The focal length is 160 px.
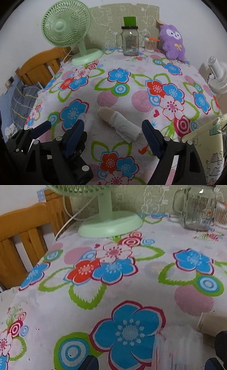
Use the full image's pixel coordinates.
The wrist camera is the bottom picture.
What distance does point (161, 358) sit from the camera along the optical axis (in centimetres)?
11.7

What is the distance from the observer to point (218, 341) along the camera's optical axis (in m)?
0.081

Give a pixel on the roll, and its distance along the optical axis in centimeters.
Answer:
[216, 324], 12.8 centimeters

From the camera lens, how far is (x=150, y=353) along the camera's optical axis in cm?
14.0

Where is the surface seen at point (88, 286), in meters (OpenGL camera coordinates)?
(-0.037, -0.012, -0.234)

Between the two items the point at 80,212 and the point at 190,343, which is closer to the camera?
the point at 190,343

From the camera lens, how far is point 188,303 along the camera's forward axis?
18.1cm

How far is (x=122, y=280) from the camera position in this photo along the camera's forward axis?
0.766 ft

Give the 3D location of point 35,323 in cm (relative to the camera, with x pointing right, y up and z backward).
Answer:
(-10.9, -5.4, -19.6)

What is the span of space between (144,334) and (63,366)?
0.094 meters

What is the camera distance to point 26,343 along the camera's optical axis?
0.173m

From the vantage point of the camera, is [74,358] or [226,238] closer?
[74,358]

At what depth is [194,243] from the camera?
0.305m

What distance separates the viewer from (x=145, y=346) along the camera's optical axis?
0.147m

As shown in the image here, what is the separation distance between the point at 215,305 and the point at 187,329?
62 mm

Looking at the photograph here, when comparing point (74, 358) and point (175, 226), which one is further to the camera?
point (175, 226)

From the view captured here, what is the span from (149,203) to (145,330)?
1.433ft

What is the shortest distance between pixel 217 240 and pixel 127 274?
0.247m
